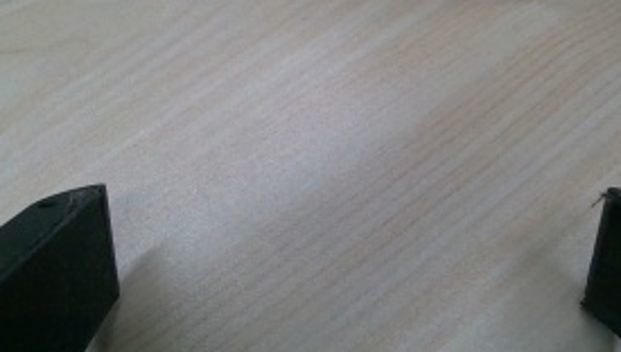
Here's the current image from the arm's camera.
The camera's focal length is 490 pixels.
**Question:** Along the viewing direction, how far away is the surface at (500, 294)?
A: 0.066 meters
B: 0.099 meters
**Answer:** B

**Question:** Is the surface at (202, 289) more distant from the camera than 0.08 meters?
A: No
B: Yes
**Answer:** B

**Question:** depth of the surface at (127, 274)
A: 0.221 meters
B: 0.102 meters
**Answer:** B

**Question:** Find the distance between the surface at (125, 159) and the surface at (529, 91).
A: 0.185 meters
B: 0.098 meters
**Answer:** B

